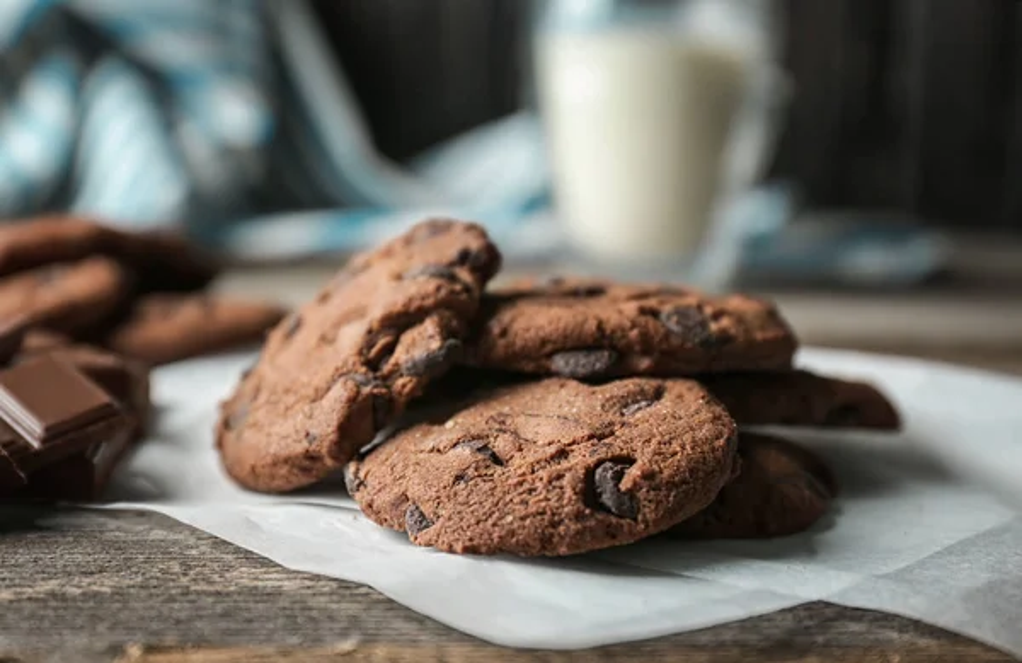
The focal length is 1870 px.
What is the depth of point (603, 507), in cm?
34.0
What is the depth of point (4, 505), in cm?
38.1
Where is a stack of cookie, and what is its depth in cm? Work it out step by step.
Location: (533, 404)
Edges: (242, 379), (896, 425)
Size in pixels = √((896 − 242)² + (425 − 379)²) = 656 px
Physical size ≈ 13.0 cm
Depth = focal length × physical size ÷ size in pixels = 1870 × 13.0 ÷ 656 = 37.1 cm
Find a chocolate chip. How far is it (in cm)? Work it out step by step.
Location: (583, 363)
Edges: (551, 365), (617, 358)
Size in pixels = √((617 − 551)² + (365 − 358)²) = 66 px
Physical size ≈ 1.3 cm
Depth = focal length × physical size ÷ size in pixels = 1870 × 1.3 ÷ 66 = 36.8 cm
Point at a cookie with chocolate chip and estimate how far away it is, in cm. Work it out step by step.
Location: (551, 467)
Edges: (350, 491), (734, 443)
Size in pixels = √((734 − 350)² + (491 − 443)²) = 387 px
Physical size ≈ 7.2 cm
Depth = focal length × physical size ÷ size in pixels = 1870 × 7.2 ÷ 387 = 34.8 cm
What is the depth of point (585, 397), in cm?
36.5
